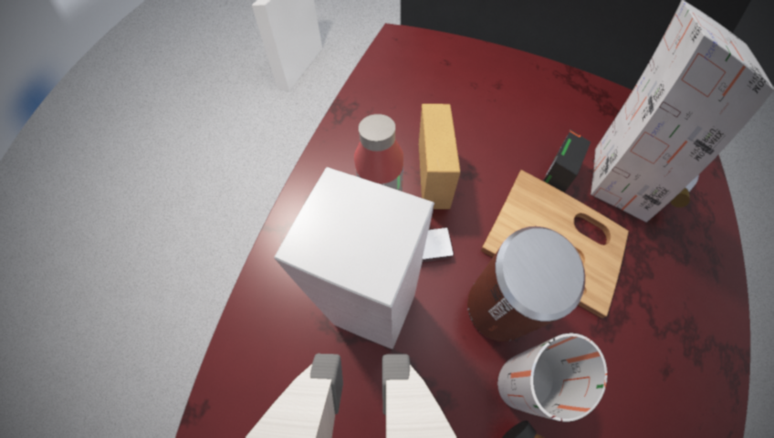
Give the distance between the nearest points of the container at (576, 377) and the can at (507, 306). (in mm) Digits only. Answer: 12
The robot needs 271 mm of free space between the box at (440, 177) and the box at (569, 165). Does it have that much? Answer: no
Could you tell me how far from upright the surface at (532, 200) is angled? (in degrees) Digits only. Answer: 90
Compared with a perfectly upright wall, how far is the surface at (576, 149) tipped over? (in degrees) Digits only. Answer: 90
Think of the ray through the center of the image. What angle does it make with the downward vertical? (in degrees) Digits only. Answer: 28
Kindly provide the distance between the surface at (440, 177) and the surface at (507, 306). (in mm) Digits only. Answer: 145
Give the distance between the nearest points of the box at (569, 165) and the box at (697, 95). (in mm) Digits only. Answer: 25
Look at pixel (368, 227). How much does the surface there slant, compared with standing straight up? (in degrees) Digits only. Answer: 90
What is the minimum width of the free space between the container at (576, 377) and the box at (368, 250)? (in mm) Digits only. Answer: 101
